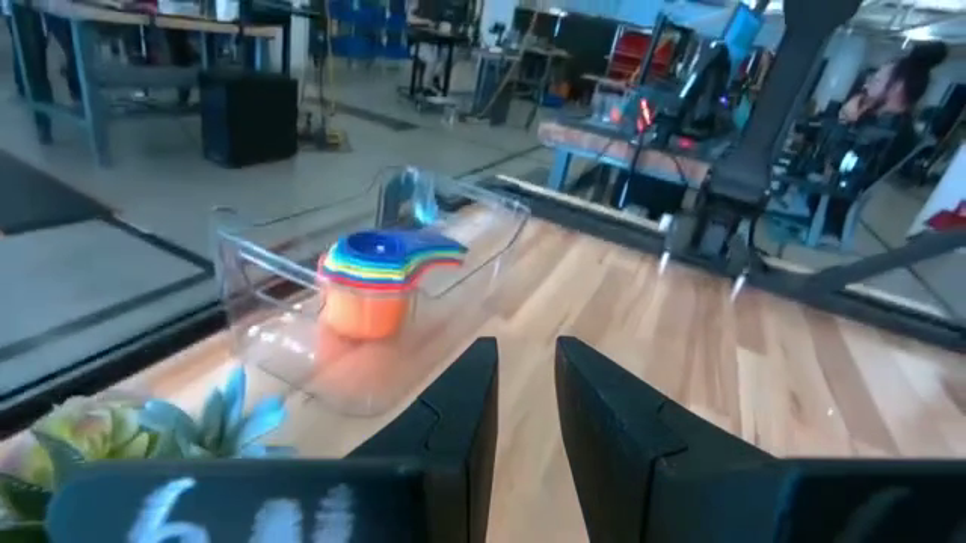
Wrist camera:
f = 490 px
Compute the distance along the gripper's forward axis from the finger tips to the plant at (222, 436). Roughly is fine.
Approximately 7 cm

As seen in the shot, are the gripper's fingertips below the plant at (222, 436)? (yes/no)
No

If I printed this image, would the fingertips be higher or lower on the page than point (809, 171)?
Lower

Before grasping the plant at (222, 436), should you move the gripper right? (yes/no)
No

